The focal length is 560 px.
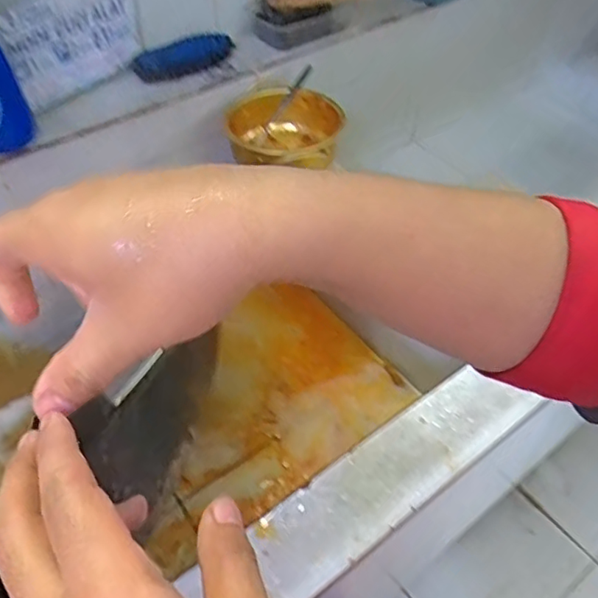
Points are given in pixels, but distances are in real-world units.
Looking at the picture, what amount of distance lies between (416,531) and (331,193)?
1.302 metres

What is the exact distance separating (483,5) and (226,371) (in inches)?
29.45

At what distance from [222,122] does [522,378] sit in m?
0.643

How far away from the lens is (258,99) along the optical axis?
2.678 feet

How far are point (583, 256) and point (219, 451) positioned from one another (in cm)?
60.4

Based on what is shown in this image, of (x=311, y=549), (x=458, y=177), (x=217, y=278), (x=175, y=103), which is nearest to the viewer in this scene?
(x=217, y=278)

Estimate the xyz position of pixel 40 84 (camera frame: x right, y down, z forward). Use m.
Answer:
(-0.337, -0.280, 0.725)

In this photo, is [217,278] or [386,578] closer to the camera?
[217,278]

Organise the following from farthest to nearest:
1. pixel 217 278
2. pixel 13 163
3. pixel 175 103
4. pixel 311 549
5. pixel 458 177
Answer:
1. pixel 458 177
2. pixel 175 103
3. pixel 13 163
4. pixel 311 549
5. pixel 217 278

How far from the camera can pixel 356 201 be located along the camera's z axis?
0.205 m

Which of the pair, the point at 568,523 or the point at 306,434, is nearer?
the point at 306,434

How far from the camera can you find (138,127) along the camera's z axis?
2.496 ft

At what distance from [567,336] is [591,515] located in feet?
4.319

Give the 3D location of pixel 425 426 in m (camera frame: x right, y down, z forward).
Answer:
(0.127, 0.128, 0.562)

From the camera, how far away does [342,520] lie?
1.649 ft

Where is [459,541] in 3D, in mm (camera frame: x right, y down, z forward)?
(386, 582, 1337)

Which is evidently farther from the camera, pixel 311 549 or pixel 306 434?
pixel 306 434

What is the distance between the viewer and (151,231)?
194 mm

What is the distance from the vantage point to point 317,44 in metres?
0.853

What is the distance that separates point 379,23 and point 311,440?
70.9 centimetres

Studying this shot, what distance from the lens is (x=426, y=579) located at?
1280 mm

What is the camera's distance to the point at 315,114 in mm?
837

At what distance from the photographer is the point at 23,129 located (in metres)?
0.689
